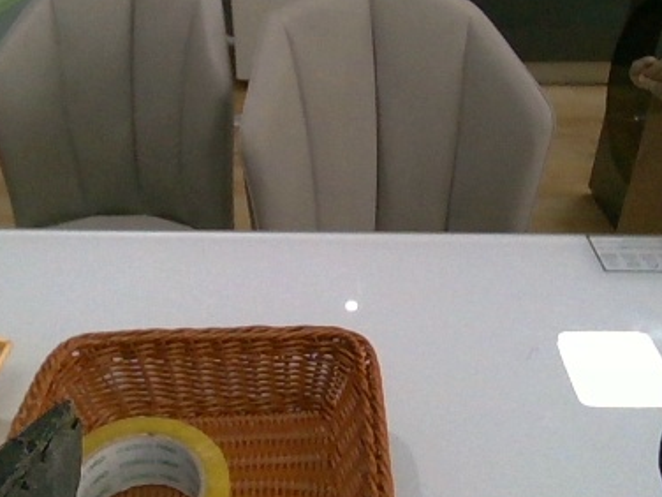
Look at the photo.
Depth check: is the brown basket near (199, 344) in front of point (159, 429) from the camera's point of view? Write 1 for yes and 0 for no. 0
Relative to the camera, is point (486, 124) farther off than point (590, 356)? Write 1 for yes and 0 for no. 1
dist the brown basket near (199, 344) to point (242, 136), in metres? 0.536 meters.
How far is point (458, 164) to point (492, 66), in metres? 0.161 meters.
